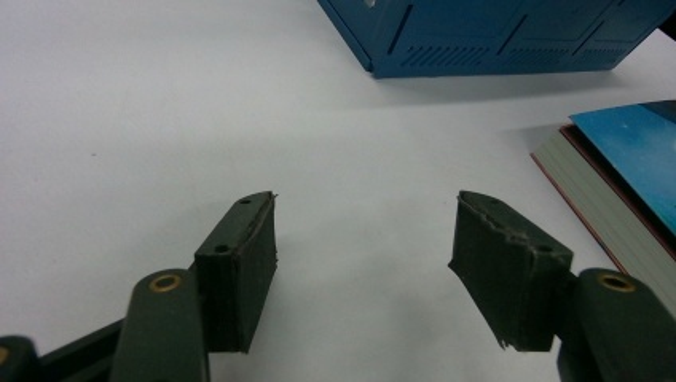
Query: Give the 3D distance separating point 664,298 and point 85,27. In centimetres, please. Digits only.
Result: 26.9
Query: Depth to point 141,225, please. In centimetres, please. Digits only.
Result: 10.6
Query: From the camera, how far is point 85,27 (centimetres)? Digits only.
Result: 14.7
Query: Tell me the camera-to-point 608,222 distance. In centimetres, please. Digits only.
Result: 15.7
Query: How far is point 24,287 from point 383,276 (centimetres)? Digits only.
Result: 10.1
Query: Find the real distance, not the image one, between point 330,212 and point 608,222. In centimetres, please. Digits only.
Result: 13.0
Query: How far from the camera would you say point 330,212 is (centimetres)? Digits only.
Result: 12.9
